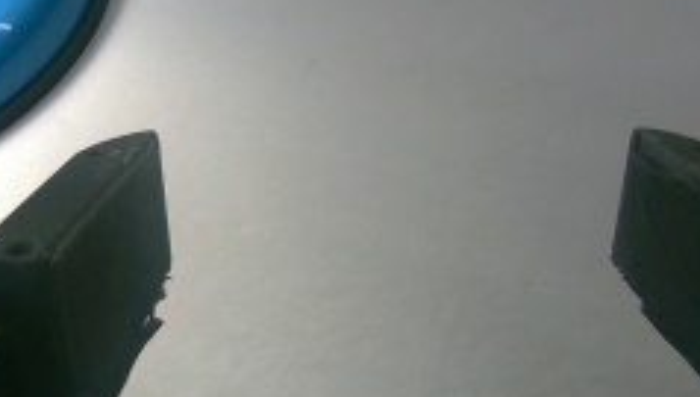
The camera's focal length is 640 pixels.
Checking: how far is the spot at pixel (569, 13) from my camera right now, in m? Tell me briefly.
About 0.187 m from the camera.
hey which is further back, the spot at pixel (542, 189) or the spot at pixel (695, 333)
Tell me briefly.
The spot at pixel (542, 189) is the farther one.
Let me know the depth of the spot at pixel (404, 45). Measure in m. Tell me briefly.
About 0.194 m from the camera.
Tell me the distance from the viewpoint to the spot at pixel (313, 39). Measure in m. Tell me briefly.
About 0.203 m from the camera.
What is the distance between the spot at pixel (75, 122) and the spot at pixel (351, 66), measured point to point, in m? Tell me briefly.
That's roughly 0.092 m.
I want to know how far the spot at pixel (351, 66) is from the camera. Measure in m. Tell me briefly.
I'd say 0.193 m.
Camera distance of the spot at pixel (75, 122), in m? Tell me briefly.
Roughly 0.206 m.
